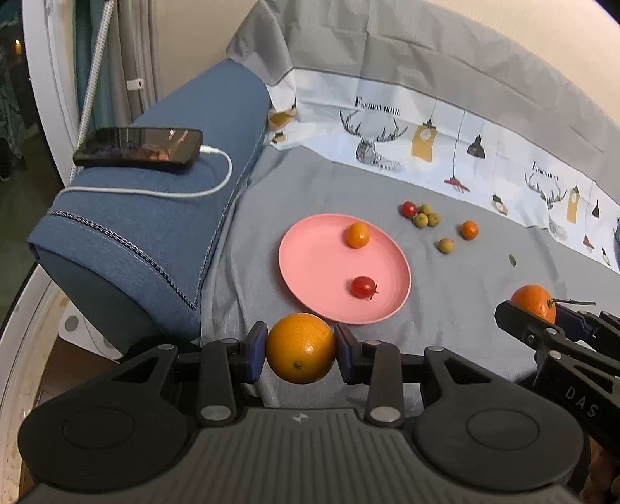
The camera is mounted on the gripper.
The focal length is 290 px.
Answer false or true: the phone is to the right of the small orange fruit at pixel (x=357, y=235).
False

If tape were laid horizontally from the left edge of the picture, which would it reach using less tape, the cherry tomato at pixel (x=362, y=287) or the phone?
The phone

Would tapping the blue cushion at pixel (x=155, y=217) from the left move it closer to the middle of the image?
Yes

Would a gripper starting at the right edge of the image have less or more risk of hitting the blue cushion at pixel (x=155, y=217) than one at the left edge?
Less

